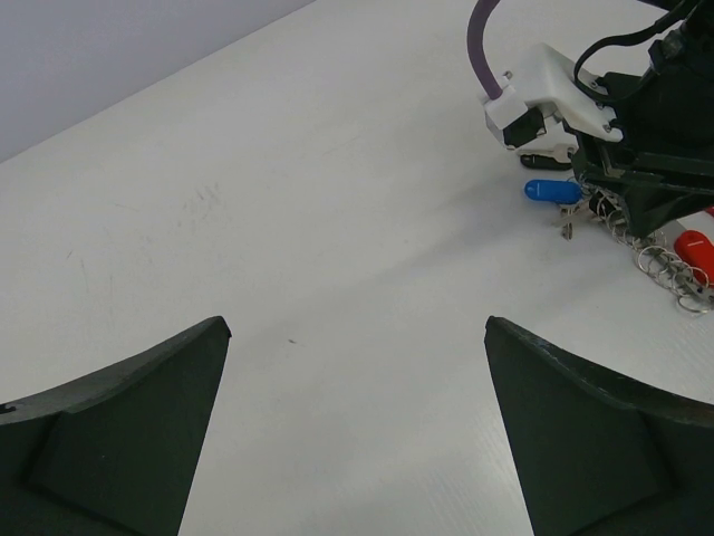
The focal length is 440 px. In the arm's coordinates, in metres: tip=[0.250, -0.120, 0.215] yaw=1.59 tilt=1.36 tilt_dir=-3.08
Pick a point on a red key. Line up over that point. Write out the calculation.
Red key: pixel (693, 246)
Where the gripper would land: (406, 426)
Offset right in the picture ≈ 0.232 m
Offset up in the picture ≈ 0.119 m
Picture right, in the arm's axes = (cos(yaw), sin(yaw)) = (cos(1.59), sin(1.59)) = (-0.019, 1.000)
Picture up, in the arm's axes = (-sin(yaw), cos(yaw)) = (-1.000, -0.019)
Move = offset right × picture right + offset up × picture up = 0.232 × (-0.019, 1.000) + 0.119 × (-1.000, -0.019) = (-0.123, 0.230) m
New position = tip + move = (0.250, -0.120) + (-0.123, 0.230) = (0.127, 0.110) m
Distance to move = √((-0.123)² + 0.230²) = 0.261 m
Already lined up (within 0.02 m)? 0.261 ≥ 0.02, so no
